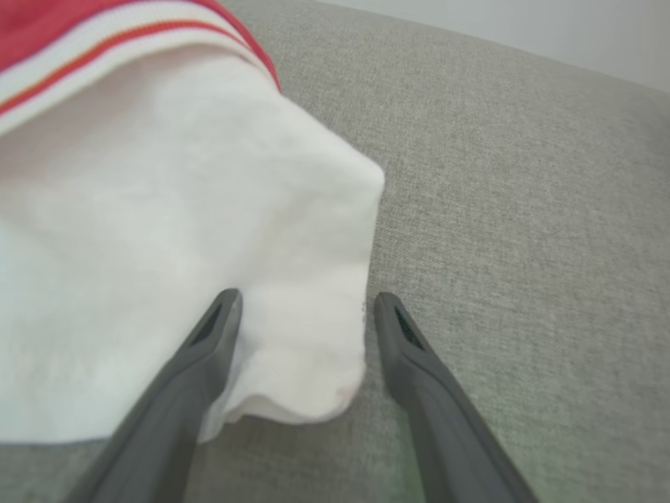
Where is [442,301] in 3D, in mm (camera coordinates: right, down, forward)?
(34, 16, 113)

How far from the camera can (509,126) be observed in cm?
17.2

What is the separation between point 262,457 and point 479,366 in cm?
6.7

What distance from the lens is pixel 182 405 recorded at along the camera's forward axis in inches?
2.66

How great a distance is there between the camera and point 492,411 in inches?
3.80

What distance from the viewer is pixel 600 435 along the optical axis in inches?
3.81

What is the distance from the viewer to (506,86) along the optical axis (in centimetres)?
19.6

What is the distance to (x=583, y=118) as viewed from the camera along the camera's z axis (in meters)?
0.184

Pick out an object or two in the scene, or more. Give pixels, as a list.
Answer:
- sleeve [131, 230]

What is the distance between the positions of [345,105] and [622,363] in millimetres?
152

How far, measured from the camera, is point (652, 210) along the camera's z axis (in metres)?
0.150

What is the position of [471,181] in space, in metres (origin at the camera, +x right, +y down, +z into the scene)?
(0.055, -0.028, 0.146)

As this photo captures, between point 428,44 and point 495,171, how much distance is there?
120 millimetres

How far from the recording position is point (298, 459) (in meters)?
0.086

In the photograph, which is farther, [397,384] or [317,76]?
[317,76]

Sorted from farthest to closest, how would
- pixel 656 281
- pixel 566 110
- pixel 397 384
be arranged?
1. pixel 566 110
2. pixel 656 281
3. pixel 397 384

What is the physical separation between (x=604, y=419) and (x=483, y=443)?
0.064 m

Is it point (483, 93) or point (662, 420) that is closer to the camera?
point (662, 420)
